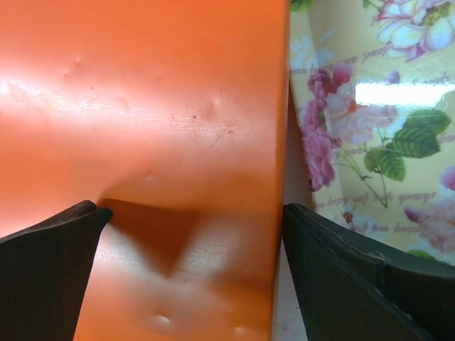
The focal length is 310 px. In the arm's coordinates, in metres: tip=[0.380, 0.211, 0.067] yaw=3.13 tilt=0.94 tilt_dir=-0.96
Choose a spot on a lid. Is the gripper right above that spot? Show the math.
Lid: pixel (110, 106)
Spot straight below the gripper: (189, 207)
Error right in the image: about -0.025 m
Error up in the image: about 0.049 m
Image right, in the arm's axes = (cos(yaw), sin(yaw)) = (cos(3.13), sin(3.13)) = (-1.000, 0.012)
Image up, in the arm's axes = (-sin(yaw), cos(yaw)) = (-0.012, -1.000)
Move = error right * image right + error up * image up = -0.025 * (-1.000, 0.012) + 0.049 * (-0.012, -1.000) = (0.024, -0.049) m
Goal = tip + move = (0.380, 0.211) + (0.024, -0.049) = (0.404, 0.162) m
Length of the move = sqrt(0.024^2 + (-0.049)^2) = 0.055 m
Lined up (within 0.02 m)? 0.055 >= 0.02, so no
